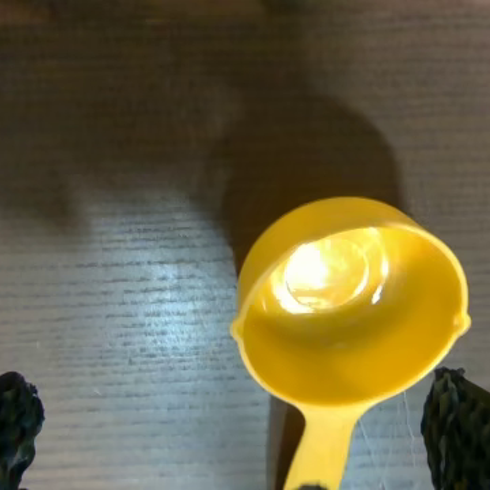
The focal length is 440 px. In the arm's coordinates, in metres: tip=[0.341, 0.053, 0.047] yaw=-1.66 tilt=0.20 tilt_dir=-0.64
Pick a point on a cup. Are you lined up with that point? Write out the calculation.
Cup: at (351, 320)
Where the gripper would land: (215, 297)
Error right in the image ~ 0.047 m
Error up in the image ~ -0.009 m
Image right, in the arm's axes = (cos(yaw), sin(yaw)) = (cos(-1.66), sin(-1.66)) = (-0.089, -0.996)
Image up, in the arm's axes = (-sin(yaw), cos(yaw)) = (0.996, -0.089)
Move = error right * image right + error up * image up = 0.047 * (-0.089, -0.996) + (-0.009) * (0.996, -0.089) = (-0.013, -0.046) m
Target = tip + move = (0.341, 0.053) + (-0.013, -0.046) = (0.328, 0.007) m
Distance to move = sqrt((-0.013)**2 + (-0.046)**2) = 0.048 m
Lined up (within 0.02 m)? 0.048 >= 0.02, so no
